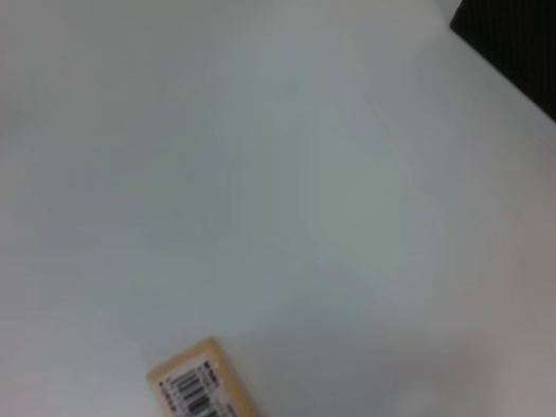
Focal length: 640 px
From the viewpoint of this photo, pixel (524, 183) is 212 millimeters away.
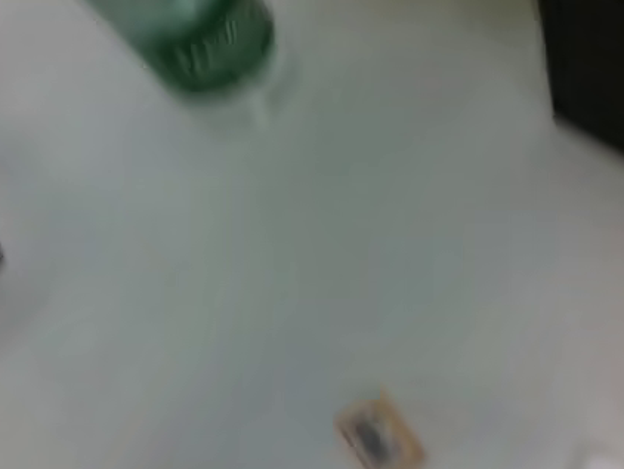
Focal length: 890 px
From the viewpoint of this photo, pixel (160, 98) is 428 millimeters away.
